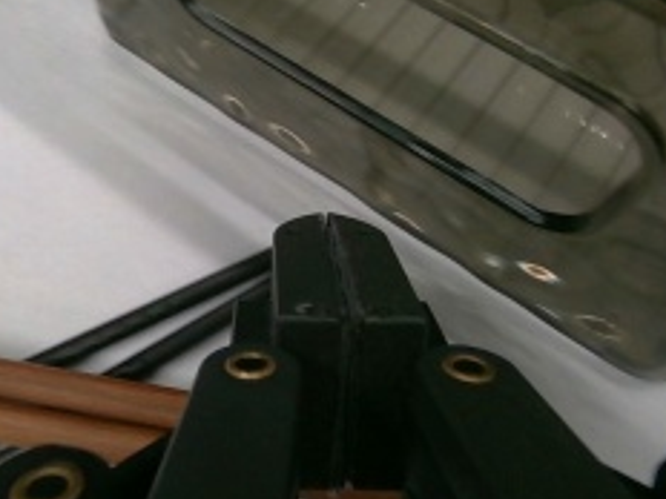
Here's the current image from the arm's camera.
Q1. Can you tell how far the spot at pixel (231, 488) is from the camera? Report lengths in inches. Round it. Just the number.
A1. 2

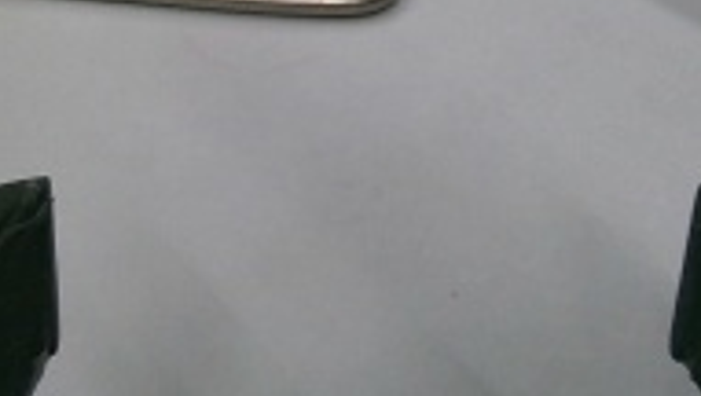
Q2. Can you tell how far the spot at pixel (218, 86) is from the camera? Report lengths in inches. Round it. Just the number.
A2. 7

